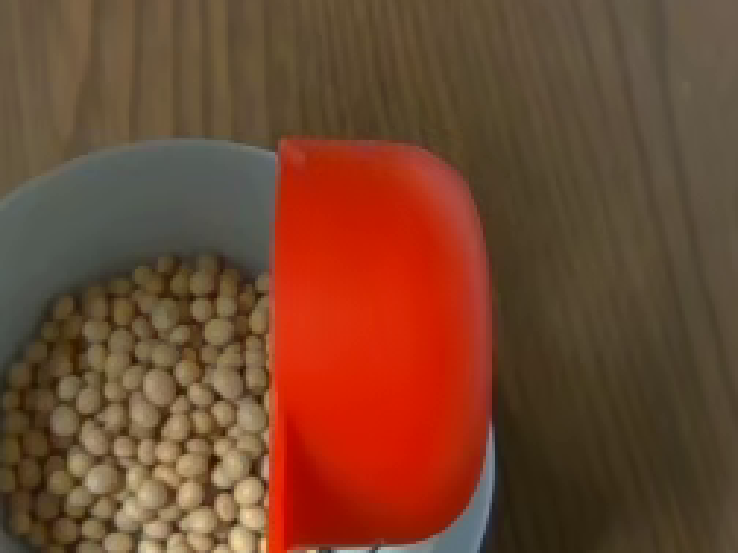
Please estimate how far pixel (704,440) lies from pixel (625,215). Use inches. Answer: 3.1 inches.
What's the depth of pixel (112,74) in this frame? Use inches. Answer: 12.6 inches.
What depth would a depth sensor at the camera report for pixel (206,80)? Use inches. Answer: 12.8 inches.
Is the distance from the camera to pixel (625,215) smaller than the distance from the camera to pixel (180,185)? (Y/N) Answer: N.
Distance between pixel (396,165) and pixel (112,74) please
Use inches. Answer: 8.2 inches.
How much distance separates the camera from pixel (449,156)? Use inches. Answer: 13.0 inches.
Judge whether pixel (704,440) lies more than 5 inches away from the camera. (Y/N) Answer: Y.
Give an estimate of the distance between pixel (180,185) and pixel (449,156). Use inches. Answer: 5.0 inches.
